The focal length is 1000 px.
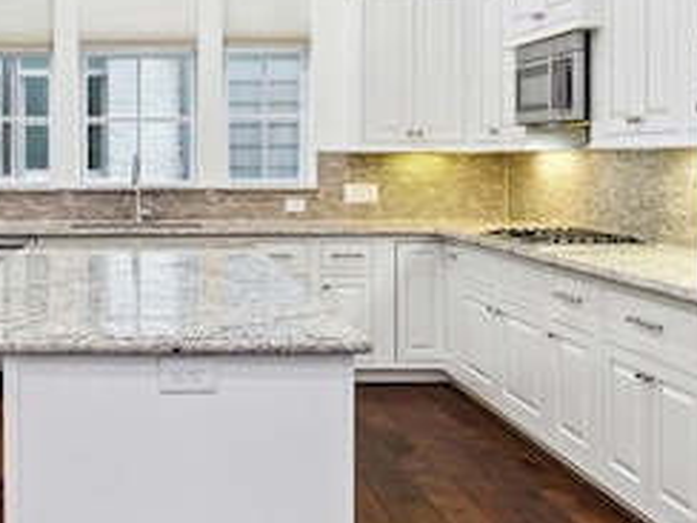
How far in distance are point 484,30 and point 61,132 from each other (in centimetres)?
267

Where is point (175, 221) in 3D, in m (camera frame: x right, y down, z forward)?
(-1.10, -0.25, 6.32)

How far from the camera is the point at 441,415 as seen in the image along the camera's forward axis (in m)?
5.51

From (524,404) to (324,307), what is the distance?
2.46 meters

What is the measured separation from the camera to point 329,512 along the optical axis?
7.45 feet

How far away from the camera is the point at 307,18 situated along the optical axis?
6504 millimetres

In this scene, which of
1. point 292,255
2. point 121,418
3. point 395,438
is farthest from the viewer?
point 292,255

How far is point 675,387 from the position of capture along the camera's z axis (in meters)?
3.54

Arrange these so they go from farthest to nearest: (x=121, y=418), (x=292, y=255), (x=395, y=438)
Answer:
1. (x=292, y=255)
2. (x=395, y=438)
3. (x=121, y=418)

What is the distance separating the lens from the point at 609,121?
461cm

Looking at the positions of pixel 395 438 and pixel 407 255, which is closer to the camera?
pixel 395 438

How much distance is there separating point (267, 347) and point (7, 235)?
394 centimetres

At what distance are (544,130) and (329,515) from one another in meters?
3.56

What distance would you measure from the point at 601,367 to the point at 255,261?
54.1 inches

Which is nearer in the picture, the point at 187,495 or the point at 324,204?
the point at 187,495

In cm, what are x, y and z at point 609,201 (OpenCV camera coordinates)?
(127, -31, 544)

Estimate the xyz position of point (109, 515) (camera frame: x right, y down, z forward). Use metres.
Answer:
(-0.52, 0.56, 2.17)

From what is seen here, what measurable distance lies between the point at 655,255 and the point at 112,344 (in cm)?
294

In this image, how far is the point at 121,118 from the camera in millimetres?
6387

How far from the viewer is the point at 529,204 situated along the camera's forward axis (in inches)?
257

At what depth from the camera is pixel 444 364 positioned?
20.1ft

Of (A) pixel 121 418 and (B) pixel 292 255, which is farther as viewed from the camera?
(B) pixel 292 255

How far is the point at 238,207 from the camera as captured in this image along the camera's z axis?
646 centimetres
